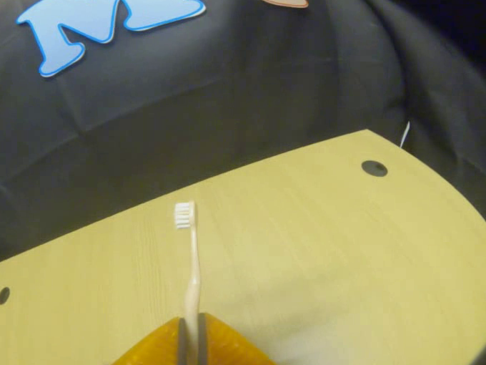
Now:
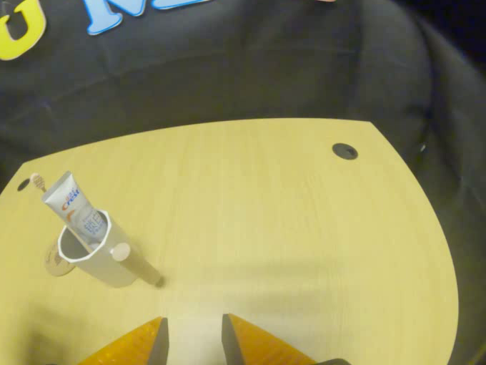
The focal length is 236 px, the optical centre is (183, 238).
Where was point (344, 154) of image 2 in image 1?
[375, 171]
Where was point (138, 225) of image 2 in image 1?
hidden
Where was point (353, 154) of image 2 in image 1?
[383, 170]
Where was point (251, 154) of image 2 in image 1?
[305, 199]
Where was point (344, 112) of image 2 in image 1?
[339, 126]
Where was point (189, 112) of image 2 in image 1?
[191, 164]
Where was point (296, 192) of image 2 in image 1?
[379, 230]
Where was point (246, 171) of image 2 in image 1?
[318, 222]
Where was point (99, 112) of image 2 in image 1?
[73, 185]
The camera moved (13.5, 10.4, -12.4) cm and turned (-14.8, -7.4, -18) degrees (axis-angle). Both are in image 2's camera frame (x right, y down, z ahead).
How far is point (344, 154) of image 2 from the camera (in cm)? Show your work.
Match in image 1: (375, 171)
Lens distortion: too large to triangulate
Depth ≈ 35.8 cm
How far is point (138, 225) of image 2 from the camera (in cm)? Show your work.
Match in image 1: hidden, so can't triangulate
Depth ≈ 37.9 cm
